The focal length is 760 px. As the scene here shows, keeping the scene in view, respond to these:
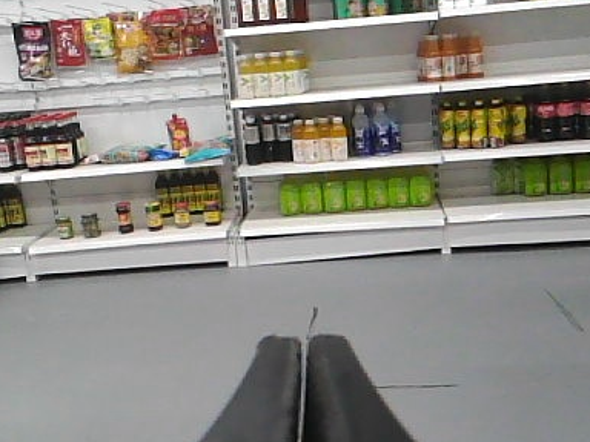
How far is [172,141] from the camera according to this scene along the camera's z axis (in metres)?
3.53

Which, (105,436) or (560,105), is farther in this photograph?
(560,105)

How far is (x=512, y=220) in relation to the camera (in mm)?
3156

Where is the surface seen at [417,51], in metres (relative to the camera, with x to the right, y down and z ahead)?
(0.533, -0.746, 3.321)

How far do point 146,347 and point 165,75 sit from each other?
1.48 m

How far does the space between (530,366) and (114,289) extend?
1.64 m

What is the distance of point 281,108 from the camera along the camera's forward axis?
341.1 cm

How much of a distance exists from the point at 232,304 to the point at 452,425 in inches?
42.69

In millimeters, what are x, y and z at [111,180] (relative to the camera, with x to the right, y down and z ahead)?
(-872, -193, 3614)

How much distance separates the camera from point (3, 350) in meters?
2.57

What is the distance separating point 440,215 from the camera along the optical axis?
3.24m

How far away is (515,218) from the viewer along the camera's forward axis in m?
3.15

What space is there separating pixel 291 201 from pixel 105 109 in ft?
3.23

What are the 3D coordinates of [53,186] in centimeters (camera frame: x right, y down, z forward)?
(-115.2, -16.5, 363.8)

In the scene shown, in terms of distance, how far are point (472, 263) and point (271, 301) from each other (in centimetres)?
88.2

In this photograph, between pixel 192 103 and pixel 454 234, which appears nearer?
pixel 454 234

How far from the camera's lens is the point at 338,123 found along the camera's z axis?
320.8 cm

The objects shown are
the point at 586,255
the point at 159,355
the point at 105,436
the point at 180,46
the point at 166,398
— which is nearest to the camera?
the point at 105,436

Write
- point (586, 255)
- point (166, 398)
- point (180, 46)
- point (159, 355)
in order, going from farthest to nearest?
point (180, 46) > point (586, 255) > point (159, 355) > point (166, 398)

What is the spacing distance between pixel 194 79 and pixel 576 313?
1950 mm

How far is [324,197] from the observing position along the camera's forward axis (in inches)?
133.09

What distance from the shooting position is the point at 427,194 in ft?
10.99

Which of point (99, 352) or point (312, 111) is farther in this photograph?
point (312, 111)
